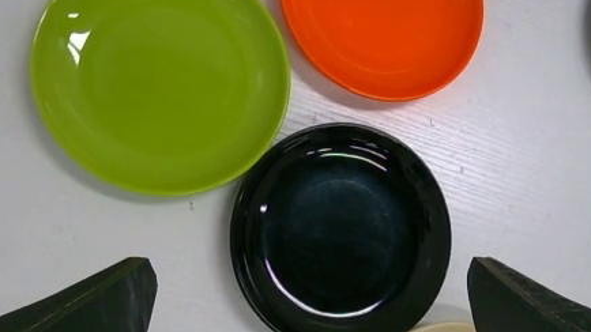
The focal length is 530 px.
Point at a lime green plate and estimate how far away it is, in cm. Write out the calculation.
Position in the image: (160, 65)
Edge pixels: (44, 15), (277, 131)
Size in pixels = √((277 − 44)² + (131 − 15)²) = 260 px
Physical size ≈ 14.9 cm
Distance from the camera = focal length × physical size ÷ size in pixels = 530 × 14.9 ÷ 260 = 30.4 cm
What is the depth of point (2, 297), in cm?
30.1
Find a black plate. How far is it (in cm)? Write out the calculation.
Position in the image: (342, 219)
Edge pixels: (230, 238), (450, 238)
Size in pixels = 450 − 230 = 220 px
Physical size ≈ 14.8 cm
Distance from the camera = focal length × physical size ÷ size in pixels = 530 × 14.8 ÷ 220 = 35.7 cm
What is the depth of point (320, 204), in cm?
35.2
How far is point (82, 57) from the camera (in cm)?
31.4
